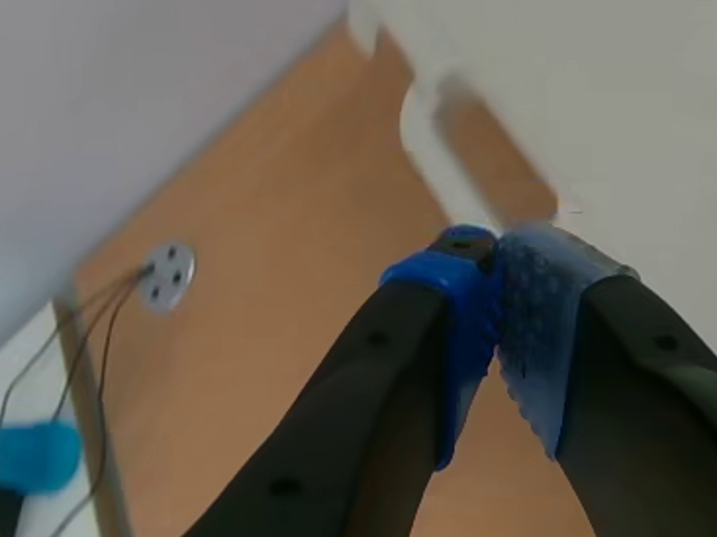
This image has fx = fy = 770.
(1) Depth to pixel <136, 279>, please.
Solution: around 0.798 meters
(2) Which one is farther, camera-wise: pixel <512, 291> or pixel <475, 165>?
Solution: pixel <475, 165>
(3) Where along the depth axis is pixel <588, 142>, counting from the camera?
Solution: around 0.310 meters
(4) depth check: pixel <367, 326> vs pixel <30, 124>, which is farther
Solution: pixel <30, 124>
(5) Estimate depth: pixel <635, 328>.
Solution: around 0.093 meters
